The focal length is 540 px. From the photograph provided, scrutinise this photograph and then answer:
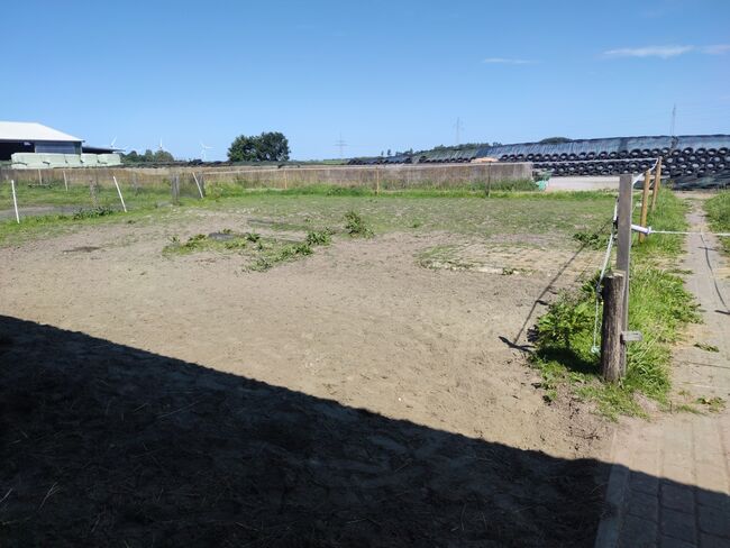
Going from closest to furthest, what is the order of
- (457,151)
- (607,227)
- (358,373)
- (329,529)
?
(329,529) < (358,373) < (607,227) < (457,151)

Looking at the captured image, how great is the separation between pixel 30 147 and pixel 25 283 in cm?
6662

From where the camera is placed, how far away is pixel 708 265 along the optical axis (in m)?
9.53

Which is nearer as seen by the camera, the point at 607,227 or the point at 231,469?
the point at 231,469

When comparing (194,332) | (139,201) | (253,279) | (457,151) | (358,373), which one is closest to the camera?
(358,373)

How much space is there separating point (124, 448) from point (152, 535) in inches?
38.2

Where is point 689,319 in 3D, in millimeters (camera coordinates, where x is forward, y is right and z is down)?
(6586, 3929, 552)

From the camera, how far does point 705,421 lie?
14.0 ft

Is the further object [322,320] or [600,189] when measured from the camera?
[600,189]

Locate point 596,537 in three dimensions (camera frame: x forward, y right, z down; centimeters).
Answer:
(295, 126, 143)

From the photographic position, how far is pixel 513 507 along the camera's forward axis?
10.6ft

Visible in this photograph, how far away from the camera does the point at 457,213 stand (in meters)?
18.5

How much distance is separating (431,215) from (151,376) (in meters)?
14.4

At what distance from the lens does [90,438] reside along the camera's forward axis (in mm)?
3695

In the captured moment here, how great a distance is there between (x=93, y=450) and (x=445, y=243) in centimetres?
988

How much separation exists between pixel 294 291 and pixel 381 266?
225 centimetres

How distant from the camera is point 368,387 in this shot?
4926 mm

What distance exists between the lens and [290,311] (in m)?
7.30

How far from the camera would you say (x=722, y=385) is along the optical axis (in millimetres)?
4844

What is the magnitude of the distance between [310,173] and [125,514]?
29.4 meters

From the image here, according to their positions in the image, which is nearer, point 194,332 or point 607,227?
point 194,332

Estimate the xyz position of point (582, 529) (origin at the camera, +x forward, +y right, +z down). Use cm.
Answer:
(304, 122, 143)

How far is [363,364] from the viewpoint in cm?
544
